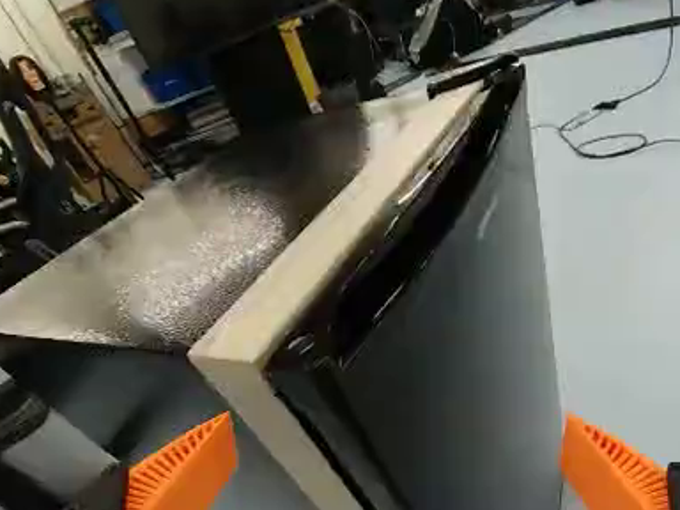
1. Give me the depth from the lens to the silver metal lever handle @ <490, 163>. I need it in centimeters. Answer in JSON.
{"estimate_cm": null}
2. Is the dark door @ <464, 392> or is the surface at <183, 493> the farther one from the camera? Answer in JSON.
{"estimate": "dark door @ <464, 392>"}
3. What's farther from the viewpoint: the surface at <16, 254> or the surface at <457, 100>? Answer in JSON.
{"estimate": "surface at <16, 254>"}
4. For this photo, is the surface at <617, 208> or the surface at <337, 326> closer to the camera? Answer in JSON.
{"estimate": "surface at <337, 326>"}
